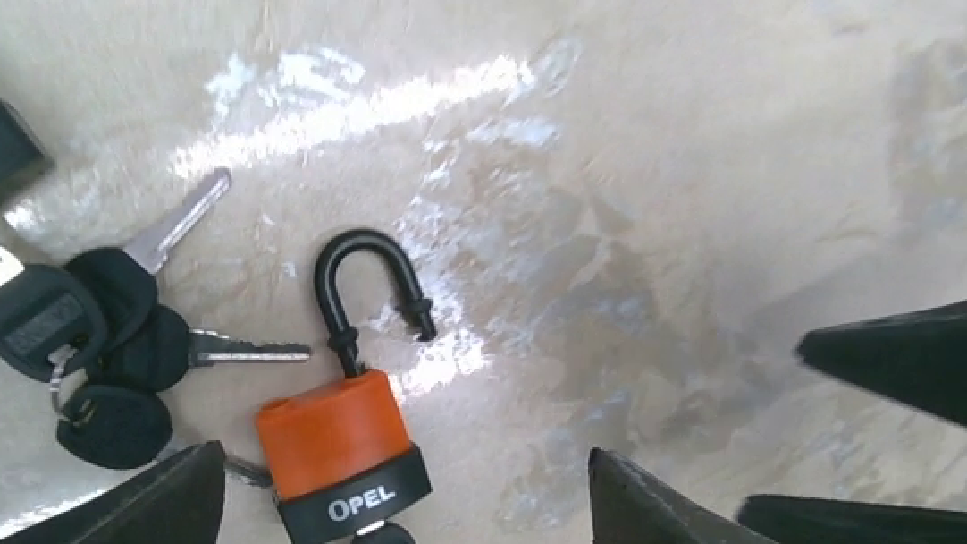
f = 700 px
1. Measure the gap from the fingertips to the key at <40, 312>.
About 100 mm straight-line.
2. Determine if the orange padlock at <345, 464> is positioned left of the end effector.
Yes
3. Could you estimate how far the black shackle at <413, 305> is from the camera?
Close to 217 mm.
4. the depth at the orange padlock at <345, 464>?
I'd say 203 mm.
